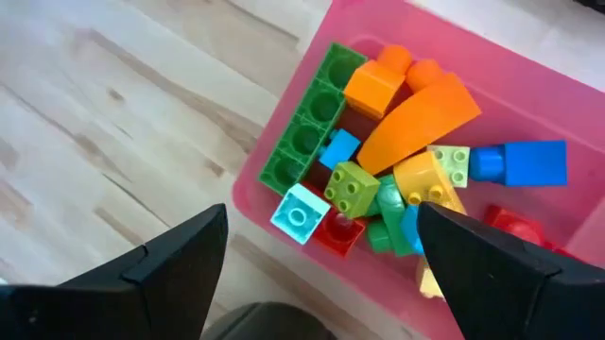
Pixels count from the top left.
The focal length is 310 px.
- relative depth point (239, 54) wrt point (207, 277) (millimeters): 213
- estimated depth of point (584, 139) (millimeters): 234
- distance point (558, 130) to point (311, 179) (millimeters): 202
- distance from point (584, 139) to point (314, 170) (millimeters): 214
- depth reading for point (314, 170) (millimeters): 283
- point (311, 179) observed depth (millimeters): 285
